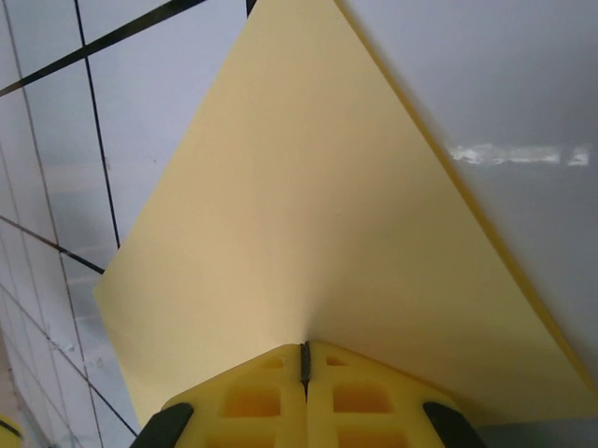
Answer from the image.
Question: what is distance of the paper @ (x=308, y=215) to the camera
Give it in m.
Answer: 0.085

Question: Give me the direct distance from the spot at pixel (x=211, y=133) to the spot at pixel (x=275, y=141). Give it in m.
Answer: 0.025

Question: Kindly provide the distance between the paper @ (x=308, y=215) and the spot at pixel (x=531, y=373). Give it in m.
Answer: 0.051

